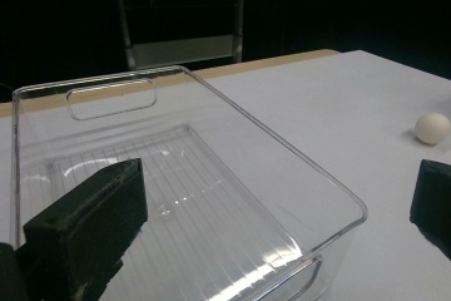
Q1. What would you say the width of the ball at (432, 128) is (cm)? No need to be exact.
A1. 4 centimeters

Q2. How far is the tray at (290, 163) from me, looking through this camera (cm)? No need to be exact.
A2. 20 centimeters

Q3. I'd like the distance from the camera to the ball at (432, 128). Measure in cm. No need to be exact.
A3. 34 centimeters

